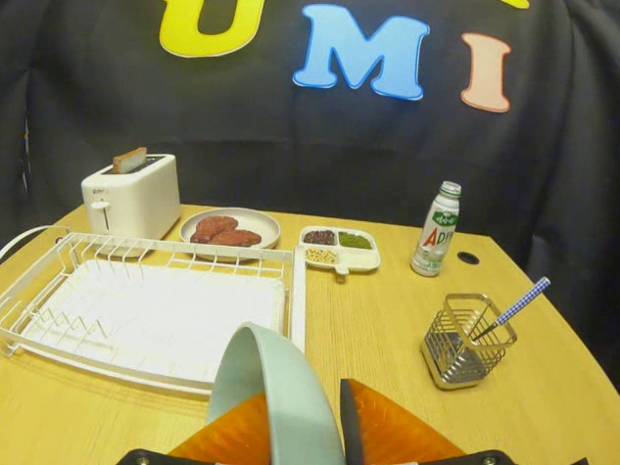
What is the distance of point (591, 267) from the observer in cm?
65.4

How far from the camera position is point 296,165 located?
0.850m

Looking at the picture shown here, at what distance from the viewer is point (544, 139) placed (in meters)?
0.807

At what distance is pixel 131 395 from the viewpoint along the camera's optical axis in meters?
0.275

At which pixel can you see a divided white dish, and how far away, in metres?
[340, 249], 0.618 metres

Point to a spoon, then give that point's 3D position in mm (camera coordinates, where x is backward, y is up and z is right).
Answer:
(516, 307), at (-292, -91, 228)

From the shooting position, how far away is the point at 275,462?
67mm

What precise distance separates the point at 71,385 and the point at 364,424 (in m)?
0.378

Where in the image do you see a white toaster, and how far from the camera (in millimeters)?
(132,197), 484 millimeters

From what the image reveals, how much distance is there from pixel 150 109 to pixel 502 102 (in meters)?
1.024

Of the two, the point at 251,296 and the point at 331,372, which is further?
the point at 251,296

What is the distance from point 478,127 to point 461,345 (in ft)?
2.578

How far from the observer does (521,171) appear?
867mm

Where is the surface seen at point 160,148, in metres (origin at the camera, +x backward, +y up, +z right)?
(-0.800, 0.276, -0.416)

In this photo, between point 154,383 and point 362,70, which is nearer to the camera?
point 154,383

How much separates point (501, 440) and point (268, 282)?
0.429m

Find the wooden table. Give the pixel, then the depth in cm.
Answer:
[373,335], 42.3 cm

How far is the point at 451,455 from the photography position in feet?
0.221

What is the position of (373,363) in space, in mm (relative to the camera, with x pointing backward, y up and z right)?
(-371, -191, 81)

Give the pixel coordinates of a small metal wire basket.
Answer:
(466, 351)

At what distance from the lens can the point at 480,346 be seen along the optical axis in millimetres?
284

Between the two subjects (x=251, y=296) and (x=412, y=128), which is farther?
(x=412, y=128)

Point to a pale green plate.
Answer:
(287, 422)
